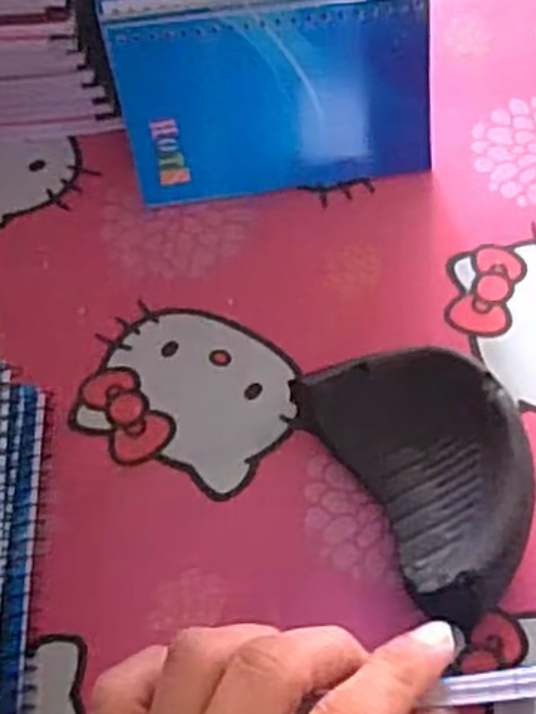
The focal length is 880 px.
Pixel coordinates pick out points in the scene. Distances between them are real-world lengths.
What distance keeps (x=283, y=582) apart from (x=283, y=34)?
0.711 feet

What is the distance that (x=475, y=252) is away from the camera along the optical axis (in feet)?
1.227

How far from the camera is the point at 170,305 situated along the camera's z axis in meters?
0.380

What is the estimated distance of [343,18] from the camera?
34.9 cm

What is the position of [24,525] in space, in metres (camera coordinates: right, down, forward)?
(-0.090, 0.062, 0.338)

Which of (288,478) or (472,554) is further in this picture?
(288,478)

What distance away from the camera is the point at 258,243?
390mm

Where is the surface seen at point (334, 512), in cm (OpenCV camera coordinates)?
(2.6, 5.9, 34.1)

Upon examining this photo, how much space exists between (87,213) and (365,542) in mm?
193

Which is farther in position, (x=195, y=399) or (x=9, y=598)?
(x=195, y=399)

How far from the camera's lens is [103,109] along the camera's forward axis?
1.332ft

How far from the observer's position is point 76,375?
1.212 feet

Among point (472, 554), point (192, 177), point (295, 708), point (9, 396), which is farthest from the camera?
point (192, 177)

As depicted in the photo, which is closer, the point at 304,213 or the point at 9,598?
the point at 9,598

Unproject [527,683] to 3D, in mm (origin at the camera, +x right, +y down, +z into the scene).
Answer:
(70, 87, 236)

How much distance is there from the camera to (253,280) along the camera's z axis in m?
0.382

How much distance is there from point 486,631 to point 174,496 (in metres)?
0.126

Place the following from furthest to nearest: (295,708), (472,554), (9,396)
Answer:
(9,396), (472,554), (295,708)

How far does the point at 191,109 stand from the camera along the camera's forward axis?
0.372 meters

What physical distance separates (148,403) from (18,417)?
50 millimetres

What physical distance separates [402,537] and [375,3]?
0.211 m

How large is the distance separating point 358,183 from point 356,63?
56 mm

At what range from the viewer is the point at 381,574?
1.086 ft
